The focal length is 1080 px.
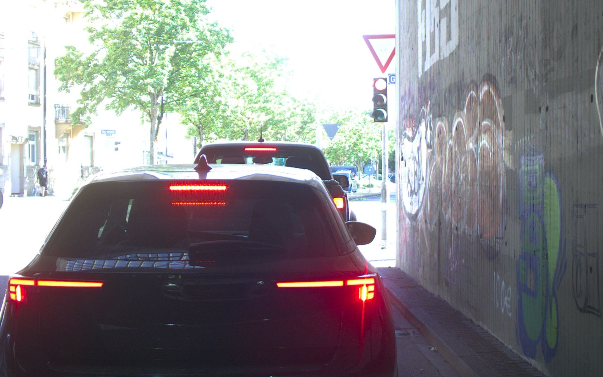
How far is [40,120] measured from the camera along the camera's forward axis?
193 feet

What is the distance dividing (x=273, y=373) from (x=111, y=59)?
54.0 m

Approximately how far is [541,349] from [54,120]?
55.4 meters

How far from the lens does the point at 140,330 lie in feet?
14.1

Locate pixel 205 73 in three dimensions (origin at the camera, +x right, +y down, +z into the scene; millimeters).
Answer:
(-4892, -5734, 55957)

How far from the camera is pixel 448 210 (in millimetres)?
11889

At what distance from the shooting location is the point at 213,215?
4762 millimetres

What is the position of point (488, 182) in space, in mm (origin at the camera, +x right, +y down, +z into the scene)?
(1708, -21, 9730)

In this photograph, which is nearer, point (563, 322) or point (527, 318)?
point (563, 322)

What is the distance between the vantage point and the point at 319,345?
444 cm

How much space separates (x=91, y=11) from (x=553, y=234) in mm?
59379

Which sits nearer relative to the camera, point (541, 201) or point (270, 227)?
point (270, 227)

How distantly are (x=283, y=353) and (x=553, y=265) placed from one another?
3.47 m

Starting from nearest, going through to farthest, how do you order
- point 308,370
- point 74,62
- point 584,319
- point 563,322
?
point 308,370, point 584,319, point 563,322, point 74,62

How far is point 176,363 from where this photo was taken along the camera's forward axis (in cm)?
440

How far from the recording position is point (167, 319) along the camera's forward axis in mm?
4279

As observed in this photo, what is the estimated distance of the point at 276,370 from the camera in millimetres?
4254

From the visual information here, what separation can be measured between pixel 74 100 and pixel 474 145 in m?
55.4

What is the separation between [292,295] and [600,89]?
2.83 m

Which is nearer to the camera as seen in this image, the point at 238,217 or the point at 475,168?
the point at 238,217

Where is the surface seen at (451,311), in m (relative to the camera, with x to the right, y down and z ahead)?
(1.54, 1.28, 10.94)

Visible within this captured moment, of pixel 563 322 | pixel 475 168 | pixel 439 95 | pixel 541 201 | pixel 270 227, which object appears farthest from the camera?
pixel 439 95

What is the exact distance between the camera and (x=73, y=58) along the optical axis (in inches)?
2198
